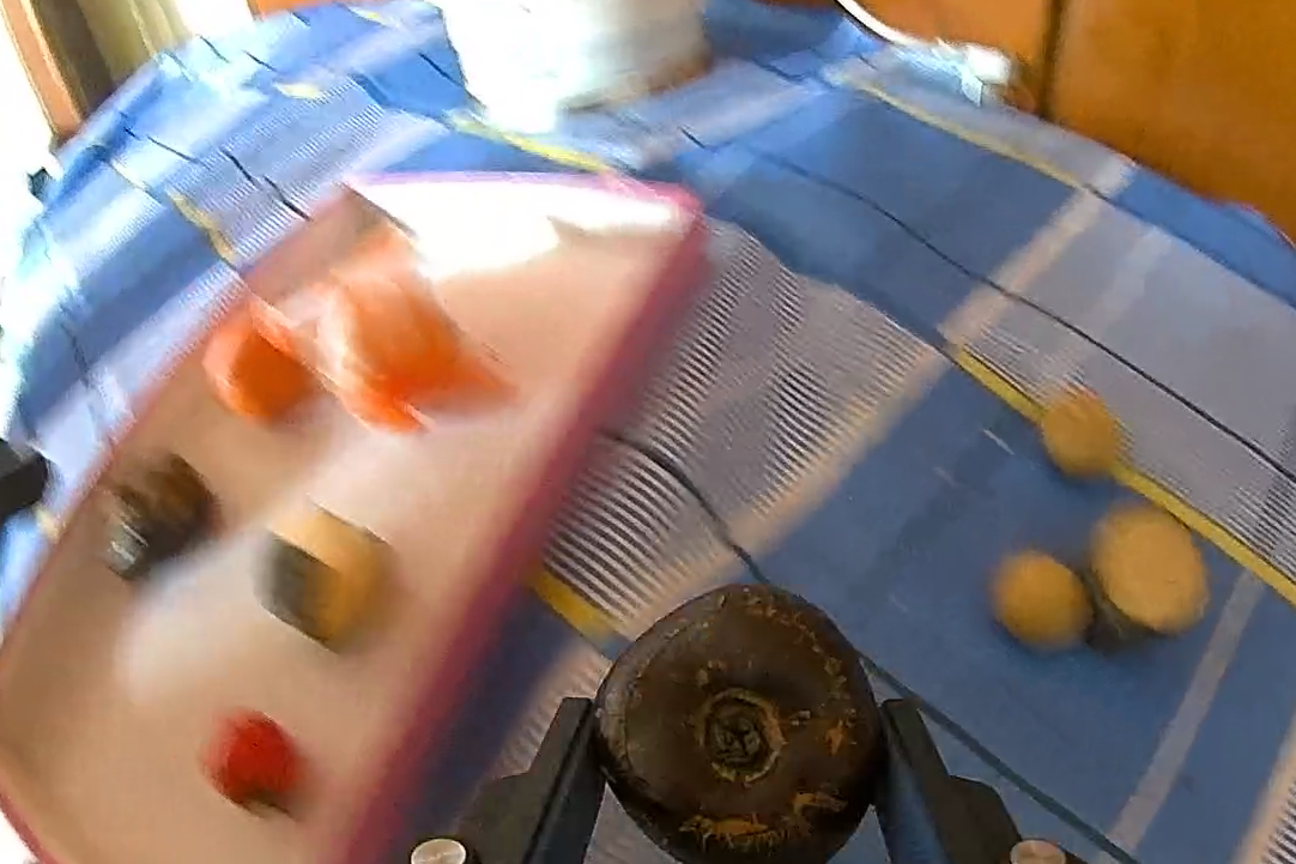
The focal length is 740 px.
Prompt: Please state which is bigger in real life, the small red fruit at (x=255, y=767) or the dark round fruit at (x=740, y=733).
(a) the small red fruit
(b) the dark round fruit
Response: b

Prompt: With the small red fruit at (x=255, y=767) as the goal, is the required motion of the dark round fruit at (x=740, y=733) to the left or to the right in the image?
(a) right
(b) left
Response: b

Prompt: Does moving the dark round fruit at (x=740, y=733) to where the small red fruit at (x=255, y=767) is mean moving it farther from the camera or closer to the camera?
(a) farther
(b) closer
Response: a

